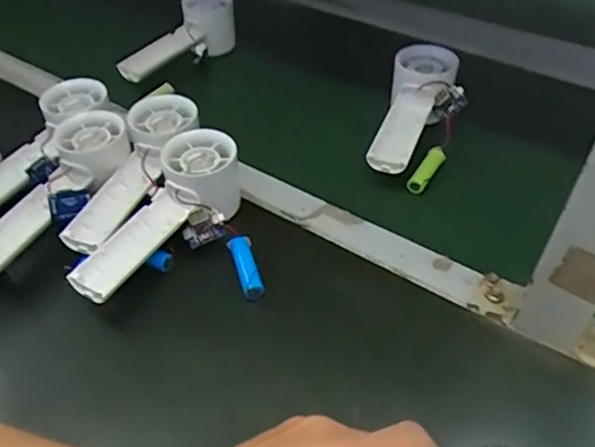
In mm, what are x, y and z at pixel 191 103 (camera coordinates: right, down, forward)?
(-91, -103, 485)

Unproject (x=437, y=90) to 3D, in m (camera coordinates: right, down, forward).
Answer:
(0.128, -0.123, 0.536)

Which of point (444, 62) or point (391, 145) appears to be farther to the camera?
point (444, 62)

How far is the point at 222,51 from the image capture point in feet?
2.295

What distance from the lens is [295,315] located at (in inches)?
15.88

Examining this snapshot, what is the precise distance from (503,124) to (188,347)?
0.391 metres

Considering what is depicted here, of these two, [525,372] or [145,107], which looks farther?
[145,107]

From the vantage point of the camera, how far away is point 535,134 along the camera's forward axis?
61.4 centimetres

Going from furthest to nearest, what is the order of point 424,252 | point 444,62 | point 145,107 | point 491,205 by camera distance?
point 491,205 → point 444,62 → point 145,107 → point 424,252

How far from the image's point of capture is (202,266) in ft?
1.361

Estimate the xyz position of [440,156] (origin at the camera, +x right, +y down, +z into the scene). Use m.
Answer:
(0.127, -0.059, 0.516)

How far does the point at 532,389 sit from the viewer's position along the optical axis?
37.7 centimetres

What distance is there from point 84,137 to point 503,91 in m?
0.398

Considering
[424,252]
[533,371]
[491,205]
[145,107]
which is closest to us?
[533,371]

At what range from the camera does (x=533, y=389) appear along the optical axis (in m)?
0.377

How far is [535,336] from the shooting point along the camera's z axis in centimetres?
37.4

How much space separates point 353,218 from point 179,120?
16.9cm

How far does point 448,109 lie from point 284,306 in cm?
25.7

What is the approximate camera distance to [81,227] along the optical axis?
1.369ft

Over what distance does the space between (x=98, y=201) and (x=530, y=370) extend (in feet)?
1.071

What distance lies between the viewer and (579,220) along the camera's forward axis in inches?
12.36

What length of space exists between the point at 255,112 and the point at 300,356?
0.519 metres

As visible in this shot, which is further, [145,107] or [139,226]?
[145,107]
